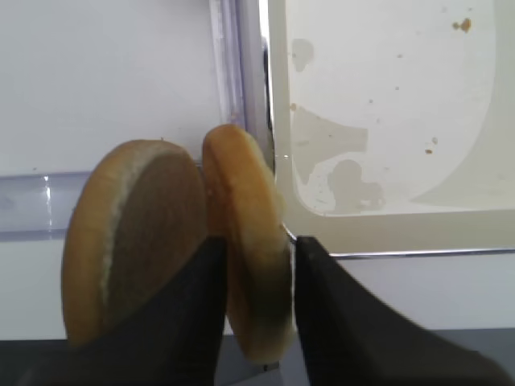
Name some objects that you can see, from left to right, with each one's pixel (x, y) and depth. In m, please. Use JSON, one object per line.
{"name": "clear plastic container", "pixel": [80, 80], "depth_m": 0.184}
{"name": "white plastic tray", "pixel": [393, 119], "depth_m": 0.184}

